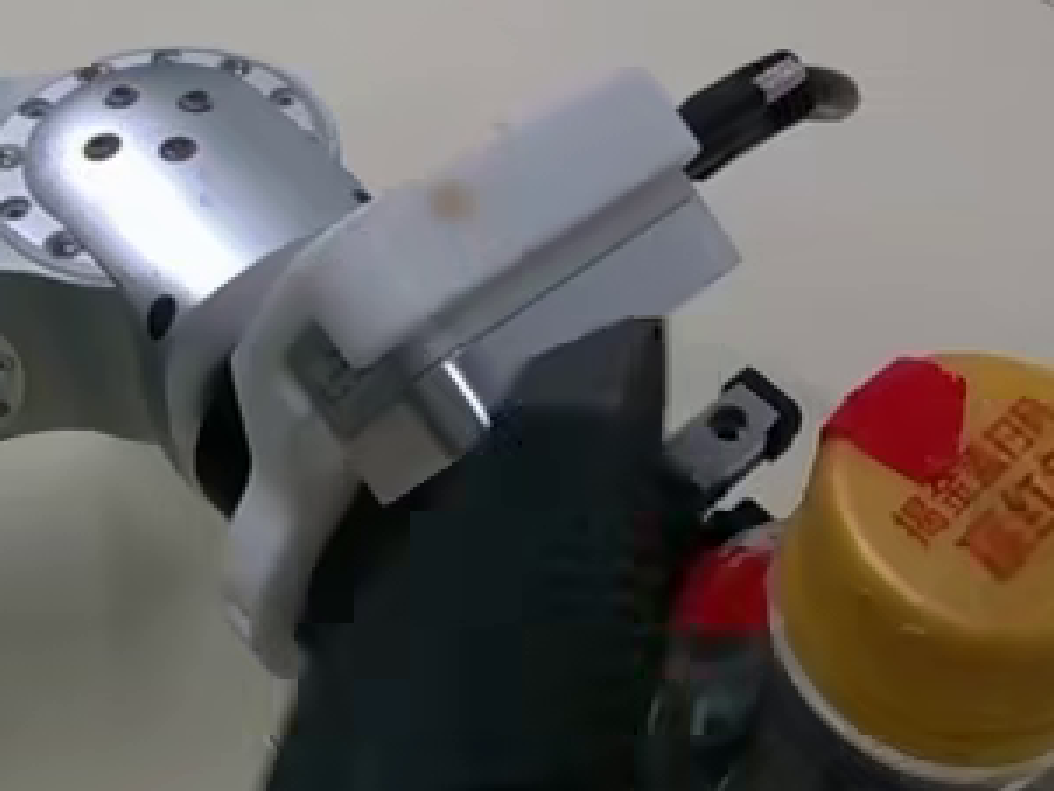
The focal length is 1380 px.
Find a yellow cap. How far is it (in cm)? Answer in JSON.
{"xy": [943, 614], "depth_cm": 10.5}
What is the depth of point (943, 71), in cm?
44.9
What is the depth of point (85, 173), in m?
0.217
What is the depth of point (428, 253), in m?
0.137
